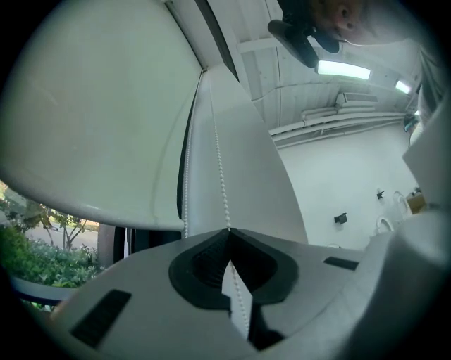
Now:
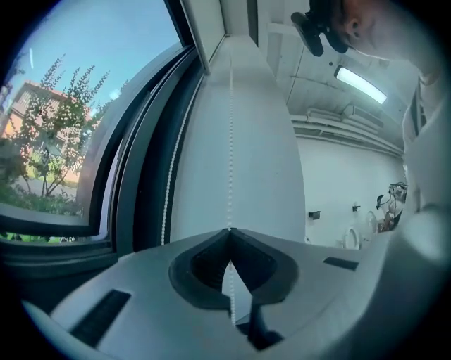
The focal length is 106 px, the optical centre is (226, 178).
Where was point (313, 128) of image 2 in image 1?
[313, 130]
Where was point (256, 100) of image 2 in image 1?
[243, 153]
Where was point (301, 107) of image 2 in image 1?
[295, 115]
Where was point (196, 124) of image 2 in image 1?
[188, 195]
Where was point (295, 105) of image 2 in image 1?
[289, 115]
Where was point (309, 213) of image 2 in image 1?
[335, 218]
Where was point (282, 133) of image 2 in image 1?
[279, 194]
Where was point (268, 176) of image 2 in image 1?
hidden
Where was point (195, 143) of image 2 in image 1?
[191, 218]
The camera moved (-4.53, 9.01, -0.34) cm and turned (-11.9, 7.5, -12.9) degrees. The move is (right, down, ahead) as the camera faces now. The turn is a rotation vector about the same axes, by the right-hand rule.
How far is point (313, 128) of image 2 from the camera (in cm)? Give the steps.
Match in image 1: (313, 130)
Lens distortion: too large to triangulate
Estimated depth ≈ 142.2 cm
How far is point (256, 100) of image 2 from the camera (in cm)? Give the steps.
Match in image 1: (243, 153)
Lens distortion: too large to triangulate
Estimated depth ≈ 20.7 cm
